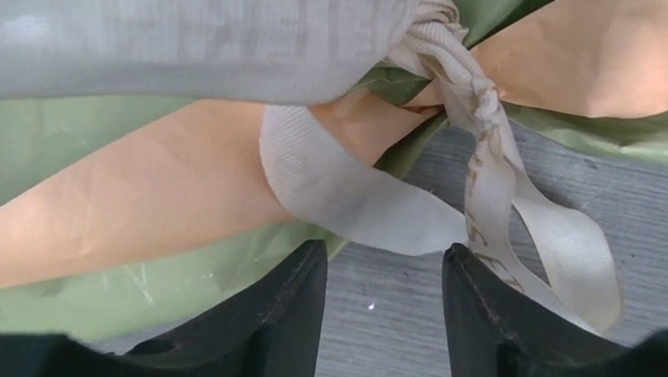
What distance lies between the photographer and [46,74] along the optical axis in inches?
3.15

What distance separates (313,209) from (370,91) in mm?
37

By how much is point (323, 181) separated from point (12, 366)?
10.4cm

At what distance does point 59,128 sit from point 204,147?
0.06 m

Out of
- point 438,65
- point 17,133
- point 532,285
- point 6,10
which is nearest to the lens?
point 6,10

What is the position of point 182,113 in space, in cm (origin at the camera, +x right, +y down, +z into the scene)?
(-3.9, -2.0, 13.9)

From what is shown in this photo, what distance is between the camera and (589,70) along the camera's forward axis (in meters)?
0.12

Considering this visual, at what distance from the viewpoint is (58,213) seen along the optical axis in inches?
5.17

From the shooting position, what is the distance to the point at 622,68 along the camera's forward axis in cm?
11.4

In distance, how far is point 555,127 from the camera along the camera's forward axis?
6.61 inches

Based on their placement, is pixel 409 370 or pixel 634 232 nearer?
pixel 634 232

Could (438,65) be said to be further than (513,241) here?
No

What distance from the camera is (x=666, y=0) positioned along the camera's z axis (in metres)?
0.10

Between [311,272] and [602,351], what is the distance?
0.07 meters

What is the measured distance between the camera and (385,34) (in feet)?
0.35

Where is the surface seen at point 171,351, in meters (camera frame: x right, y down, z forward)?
(-0.022, 0.023, 0.074)

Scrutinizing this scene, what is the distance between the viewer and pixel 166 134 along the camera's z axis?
0.448 feet

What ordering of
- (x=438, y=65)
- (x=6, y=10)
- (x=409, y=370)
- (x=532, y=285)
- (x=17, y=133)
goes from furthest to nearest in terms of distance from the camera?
(x=409, y=370) → (x=17, y=133) → (x=532, y=285) → (x=438, y=65) → (x=6, y=10)

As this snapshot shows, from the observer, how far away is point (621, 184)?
0.18m

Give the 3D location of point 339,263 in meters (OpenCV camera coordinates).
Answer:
(0.003, 0.030, 0.203)

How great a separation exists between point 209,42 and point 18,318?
0.508 ft
